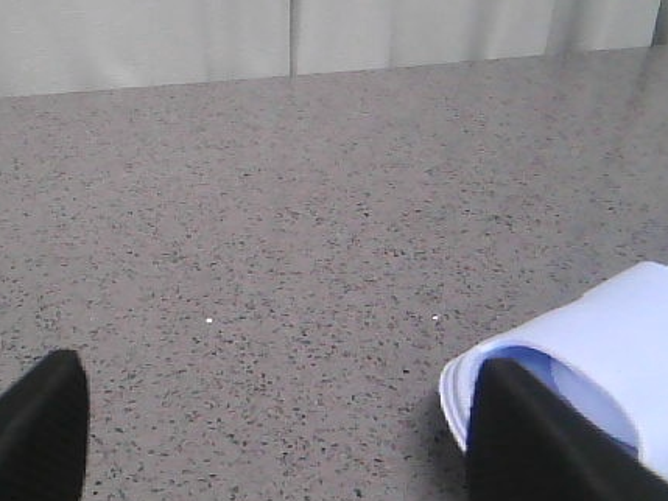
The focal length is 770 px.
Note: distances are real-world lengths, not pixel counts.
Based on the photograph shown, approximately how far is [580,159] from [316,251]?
0.734ft

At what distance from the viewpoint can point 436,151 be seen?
0.527 meters

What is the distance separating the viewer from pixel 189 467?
291 millimetres

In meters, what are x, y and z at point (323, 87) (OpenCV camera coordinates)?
(-0.009, -0.130, 0.608)

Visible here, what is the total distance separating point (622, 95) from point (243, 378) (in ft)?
1.488

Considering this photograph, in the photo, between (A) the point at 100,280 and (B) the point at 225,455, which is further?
(A) the point at 100,280

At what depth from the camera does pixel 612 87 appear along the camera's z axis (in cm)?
65.4

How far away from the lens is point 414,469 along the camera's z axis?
0.301m

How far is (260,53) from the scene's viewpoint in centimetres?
61.6

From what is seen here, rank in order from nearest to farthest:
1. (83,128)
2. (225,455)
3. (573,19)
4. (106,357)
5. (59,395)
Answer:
(59,395), (225,455), (106,357), (83,128), (573,19)

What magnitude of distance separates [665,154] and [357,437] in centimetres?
35.7

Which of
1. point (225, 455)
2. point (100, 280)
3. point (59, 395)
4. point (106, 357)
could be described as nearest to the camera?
point (59, 395)

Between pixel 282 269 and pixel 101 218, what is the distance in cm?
11.0

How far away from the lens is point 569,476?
0.088m

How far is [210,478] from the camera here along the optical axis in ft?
0.944

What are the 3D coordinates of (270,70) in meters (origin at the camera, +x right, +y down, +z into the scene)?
(-0.053, -0.149, 0.626)

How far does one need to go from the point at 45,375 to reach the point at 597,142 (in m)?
0.524

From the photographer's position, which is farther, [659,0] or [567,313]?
[659,0]

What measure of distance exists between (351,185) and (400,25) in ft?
0.783

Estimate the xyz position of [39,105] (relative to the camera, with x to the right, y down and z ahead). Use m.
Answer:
(-0.213, -0.105, 0.538)

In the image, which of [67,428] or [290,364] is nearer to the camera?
[67,428]

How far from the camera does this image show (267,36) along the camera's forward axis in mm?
609

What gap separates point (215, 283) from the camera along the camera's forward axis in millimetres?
382
